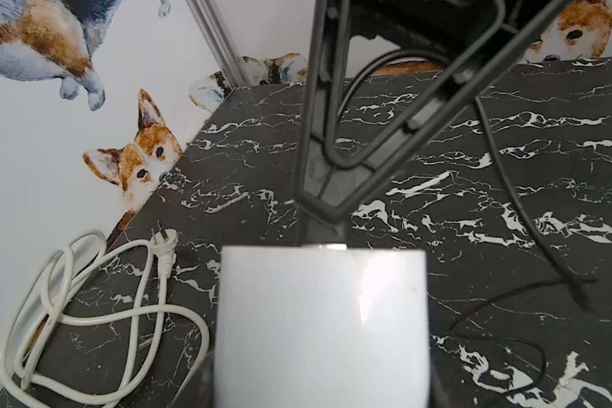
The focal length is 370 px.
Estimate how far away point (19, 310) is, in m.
0.41
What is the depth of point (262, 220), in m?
0.45
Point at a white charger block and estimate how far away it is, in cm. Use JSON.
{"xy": [321, 349], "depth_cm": 7.0}
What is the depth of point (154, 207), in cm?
53.9
